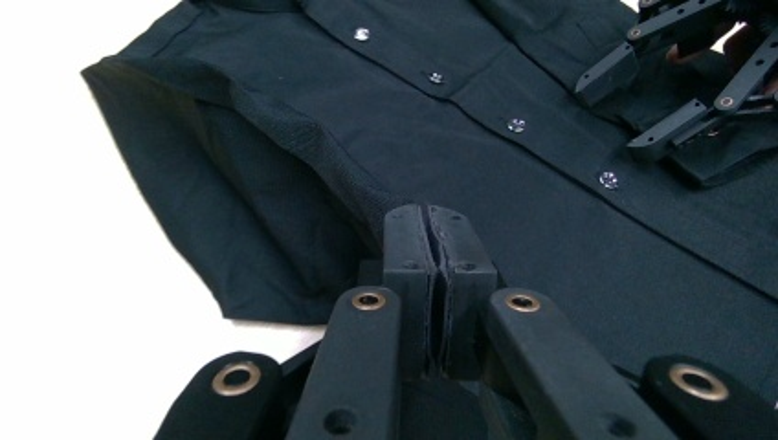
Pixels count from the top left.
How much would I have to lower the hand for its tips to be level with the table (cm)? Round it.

9 centimetres

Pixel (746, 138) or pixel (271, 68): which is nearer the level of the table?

pixel (271, 68)

